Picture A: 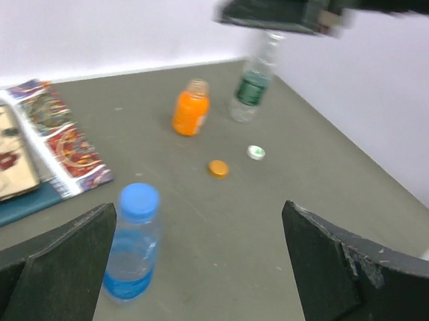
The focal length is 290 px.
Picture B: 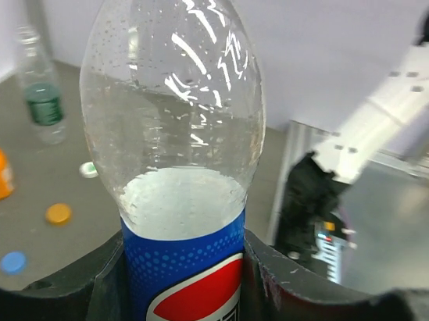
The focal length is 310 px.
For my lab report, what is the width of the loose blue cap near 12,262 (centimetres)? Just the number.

3.8

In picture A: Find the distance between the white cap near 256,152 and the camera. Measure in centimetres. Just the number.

64.9

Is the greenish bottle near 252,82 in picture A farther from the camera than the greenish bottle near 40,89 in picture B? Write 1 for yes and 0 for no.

1

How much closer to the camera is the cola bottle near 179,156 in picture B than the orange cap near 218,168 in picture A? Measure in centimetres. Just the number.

49.8

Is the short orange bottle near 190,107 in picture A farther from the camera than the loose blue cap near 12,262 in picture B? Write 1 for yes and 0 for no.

1

